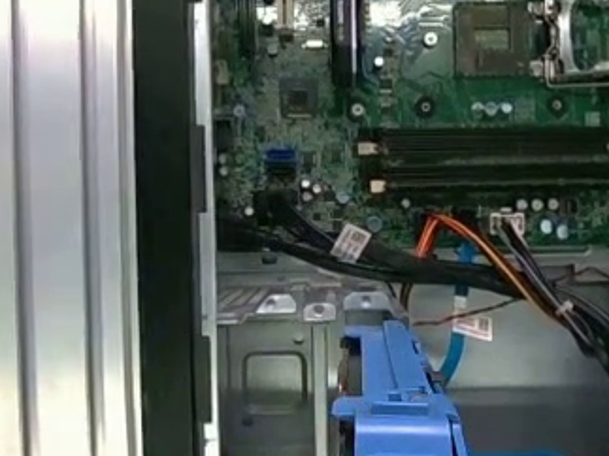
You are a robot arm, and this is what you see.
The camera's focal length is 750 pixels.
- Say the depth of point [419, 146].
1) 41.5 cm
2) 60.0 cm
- 1
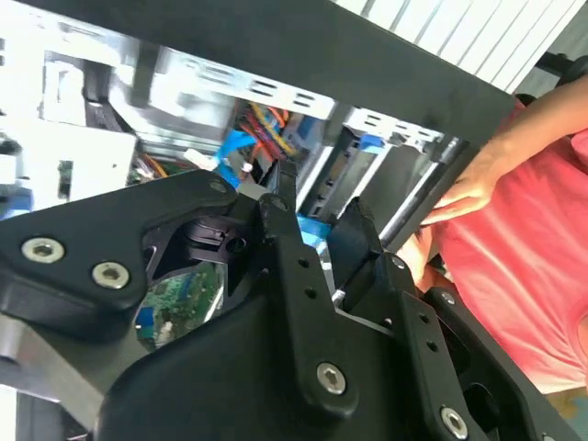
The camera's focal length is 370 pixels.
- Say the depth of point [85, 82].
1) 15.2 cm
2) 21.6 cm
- 1
